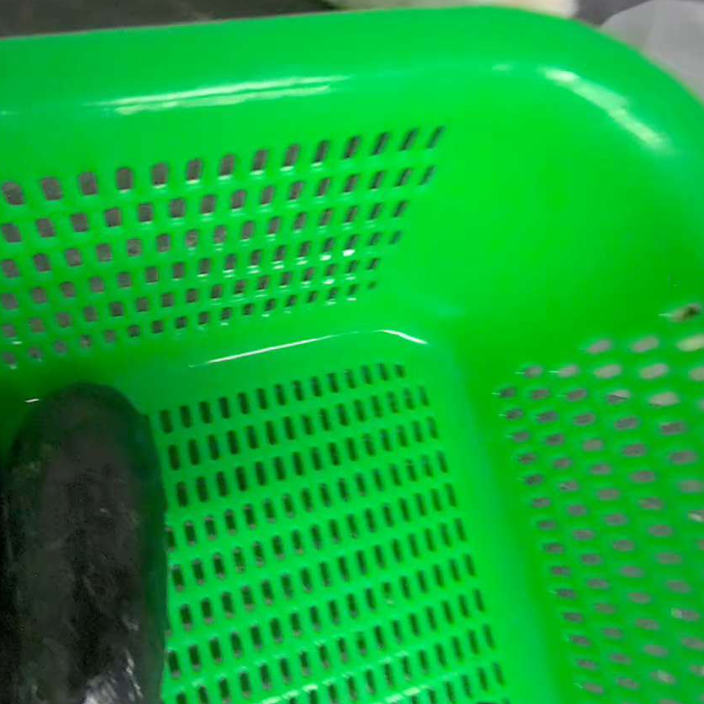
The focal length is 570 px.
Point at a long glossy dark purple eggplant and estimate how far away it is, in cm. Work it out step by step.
Location: (82, 468)
Endpoints: (33, 671), (161, 669)
Span in pixels = √((161 - 33)² + (671 - 669)²) = 128 px
Physical span ≈ 3.0 cm
Depth = focal length · physical span / span in pixels = 570 · 3.0 / 128 = 13.4 cm
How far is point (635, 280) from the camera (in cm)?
14.7
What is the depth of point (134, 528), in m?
0.145
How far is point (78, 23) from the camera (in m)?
0.207
